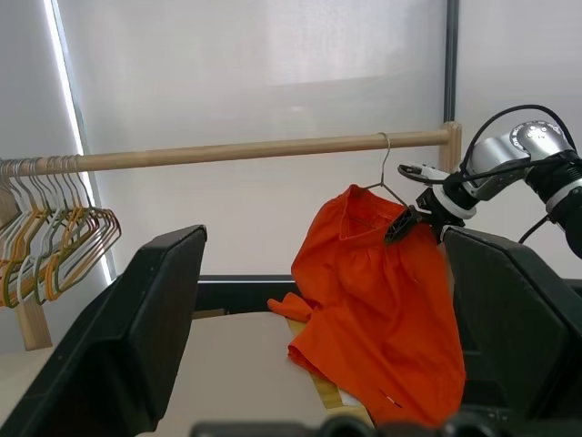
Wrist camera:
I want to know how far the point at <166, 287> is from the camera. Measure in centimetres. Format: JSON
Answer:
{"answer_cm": 7.6}
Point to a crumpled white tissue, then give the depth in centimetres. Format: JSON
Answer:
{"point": null, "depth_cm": null}
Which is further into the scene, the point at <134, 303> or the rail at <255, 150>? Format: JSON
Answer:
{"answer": "rail at <255, 150>"}
